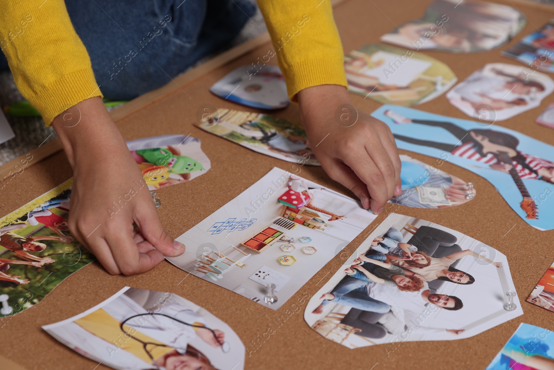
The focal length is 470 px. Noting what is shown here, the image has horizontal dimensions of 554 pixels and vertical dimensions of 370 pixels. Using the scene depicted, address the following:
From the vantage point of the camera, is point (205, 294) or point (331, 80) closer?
point (205, 294)

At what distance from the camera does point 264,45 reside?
1.04 meters

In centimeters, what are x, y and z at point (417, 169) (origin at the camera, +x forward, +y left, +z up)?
(70, -21, 2)

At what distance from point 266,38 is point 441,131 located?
18.2 inches

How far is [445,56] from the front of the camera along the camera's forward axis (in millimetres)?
991

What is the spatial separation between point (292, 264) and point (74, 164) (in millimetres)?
278

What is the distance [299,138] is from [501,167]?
312 mm

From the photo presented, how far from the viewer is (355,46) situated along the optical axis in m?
1.04

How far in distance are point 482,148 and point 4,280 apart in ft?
2.27

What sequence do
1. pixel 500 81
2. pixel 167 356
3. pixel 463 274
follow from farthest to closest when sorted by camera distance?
pixel 500 81 → pixel 463 274 → pixel 167 356

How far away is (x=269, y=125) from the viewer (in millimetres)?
798

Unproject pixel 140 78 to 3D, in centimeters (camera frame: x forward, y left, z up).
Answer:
(88, 26, 20)

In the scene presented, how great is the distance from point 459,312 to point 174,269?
1.04ft

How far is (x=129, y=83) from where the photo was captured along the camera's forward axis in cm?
88

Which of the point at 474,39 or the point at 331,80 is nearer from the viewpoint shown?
the point at 331,80

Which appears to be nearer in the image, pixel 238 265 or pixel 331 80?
pixel 238 265

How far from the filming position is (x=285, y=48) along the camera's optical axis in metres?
0.70

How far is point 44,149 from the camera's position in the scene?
0.73 m

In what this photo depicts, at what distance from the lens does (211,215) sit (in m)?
0.62

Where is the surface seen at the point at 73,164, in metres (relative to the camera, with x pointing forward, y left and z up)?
(0.55, 0.24, 0.02)

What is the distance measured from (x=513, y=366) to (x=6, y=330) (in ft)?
1.68

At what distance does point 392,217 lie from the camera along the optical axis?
615 mm

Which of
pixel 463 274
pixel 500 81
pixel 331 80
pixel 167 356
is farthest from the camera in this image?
pixel 500 81
